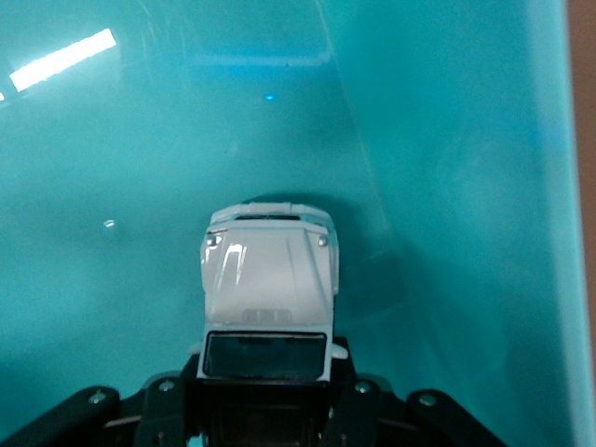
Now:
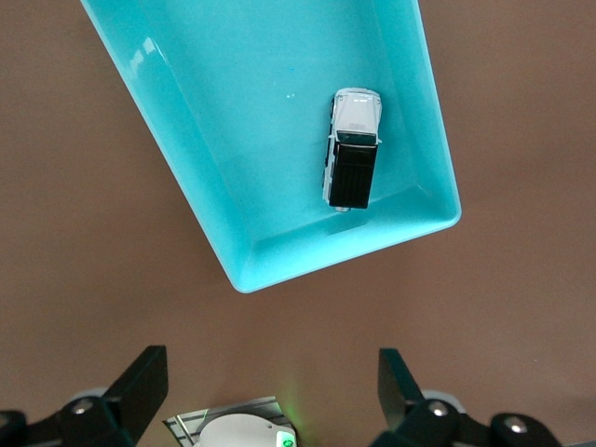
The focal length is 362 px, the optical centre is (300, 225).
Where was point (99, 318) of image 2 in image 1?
out of view
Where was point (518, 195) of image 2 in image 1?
out of view
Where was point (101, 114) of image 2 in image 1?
out of view
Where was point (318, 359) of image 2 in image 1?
out of view
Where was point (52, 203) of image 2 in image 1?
out of view
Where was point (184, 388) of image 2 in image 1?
out of view
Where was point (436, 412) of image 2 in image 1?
on the gripper
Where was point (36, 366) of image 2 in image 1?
out of view
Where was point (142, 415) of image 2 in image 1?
on the gripper
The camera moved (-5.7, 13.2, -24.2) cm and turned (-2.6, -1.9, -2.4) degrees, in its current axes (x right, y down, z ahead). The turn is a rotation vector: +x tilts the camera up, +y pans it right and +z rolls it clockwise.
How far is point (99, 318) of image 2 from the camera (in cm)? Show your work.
Same point in image 1: out of view, so can't triangulate
Estimated depth ≈ 51.6 cm
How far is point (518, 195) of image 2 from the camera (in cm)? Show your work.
Same point in image 1: out of view, so can't triangulate
Estimated depth ≈ 44.8 cm
